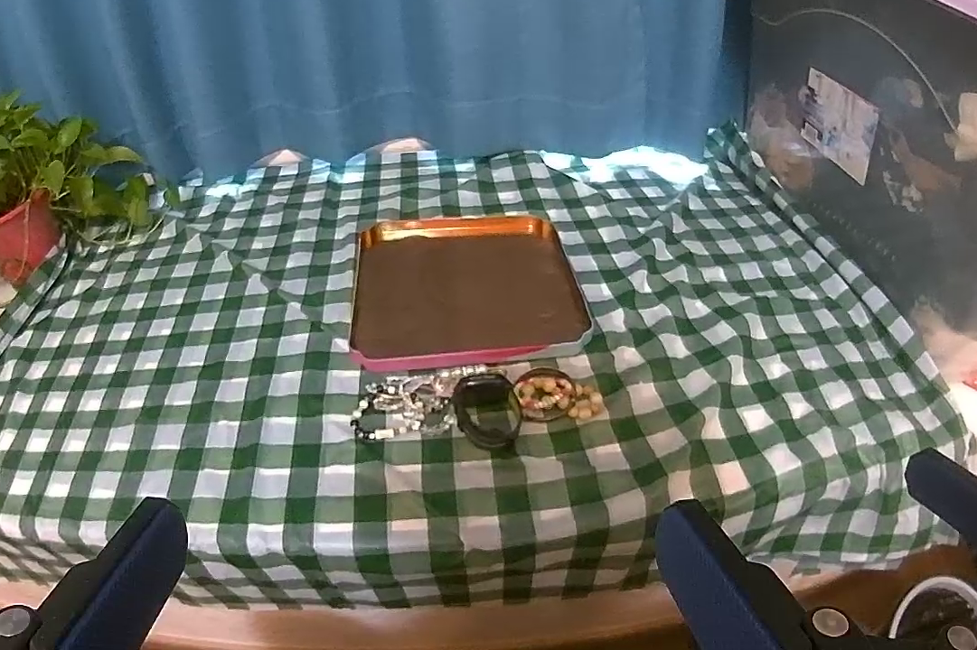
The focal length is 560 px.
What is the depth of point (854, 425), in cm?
43.1
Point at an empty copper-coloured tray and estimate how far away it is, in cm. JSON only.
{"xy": [566, 277], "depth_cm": 64.2}
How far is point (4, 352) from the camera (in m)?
0.617
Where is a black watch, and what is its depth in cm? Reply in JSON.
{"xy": [488, 409], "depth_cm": 50.2}
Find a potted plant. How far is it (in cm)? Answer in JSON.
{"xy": [6, 196], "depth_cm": 63.4}
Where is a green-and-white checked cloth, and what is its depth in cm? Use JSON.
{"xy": [236, 448], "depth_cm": 49.3}
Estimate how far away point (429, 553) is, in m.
0.415
